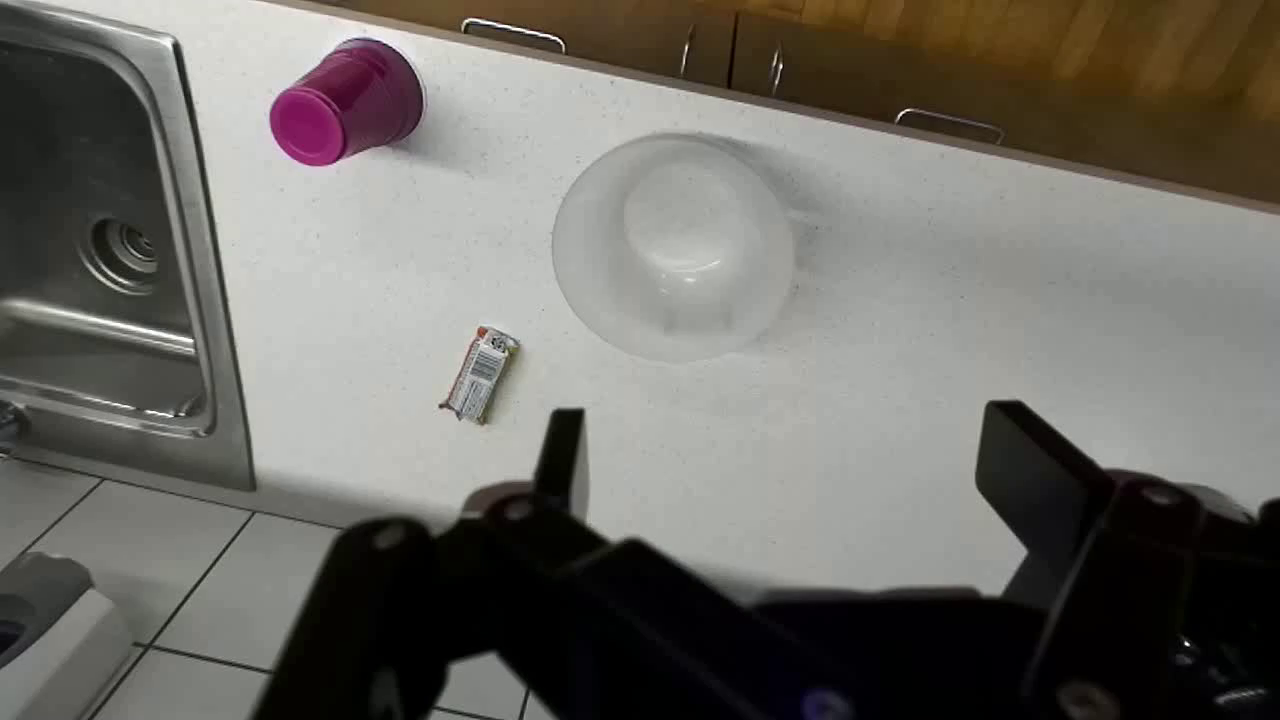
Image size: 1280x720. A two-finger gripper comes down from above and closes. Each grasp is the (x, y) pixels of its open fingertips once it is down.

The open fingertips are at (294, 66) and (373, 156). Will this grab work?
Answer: Yes

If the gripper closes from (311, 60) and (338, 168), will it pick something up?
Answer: Yes

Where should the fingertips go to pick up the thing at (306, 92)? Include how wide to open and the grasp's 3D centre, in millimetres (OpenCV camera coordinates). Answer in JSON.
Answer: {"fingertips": [[299, 61], [367, 162]], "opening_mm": 83, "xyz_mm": [-239, -183, 559]}

